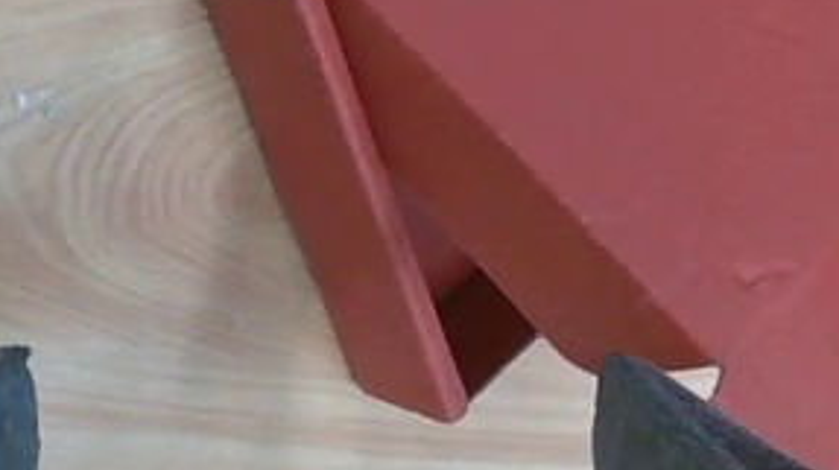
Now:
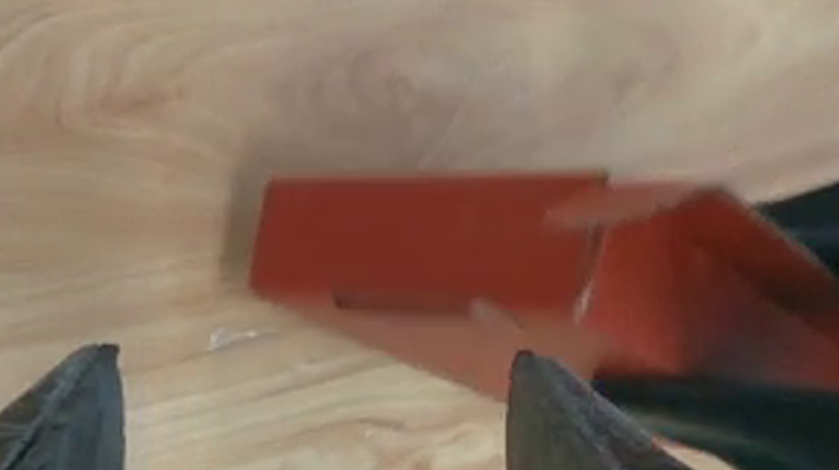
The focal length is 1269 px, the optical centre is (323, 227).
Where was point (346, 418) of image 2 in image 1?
out of view
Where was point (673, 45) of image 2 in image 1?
out of view
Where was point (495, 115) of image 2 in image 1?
hidden
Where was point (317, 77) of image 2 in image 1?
hidden
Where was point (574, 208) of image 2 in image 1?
moved
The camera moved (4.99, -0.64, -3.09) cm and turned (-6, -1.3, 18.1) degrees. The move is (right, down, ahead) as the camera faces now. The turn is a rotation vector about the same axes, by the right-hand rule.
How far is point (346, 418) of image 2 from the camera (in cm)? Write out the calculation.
Match in image 1: out of view, so can't triangulate
Estimated depth ≈ 29.6 cm
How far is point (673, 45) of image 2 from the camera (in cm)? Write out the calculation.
Match in image 1: out of view, so can't triangulate
Estimated depth ≈ 38.4 cm
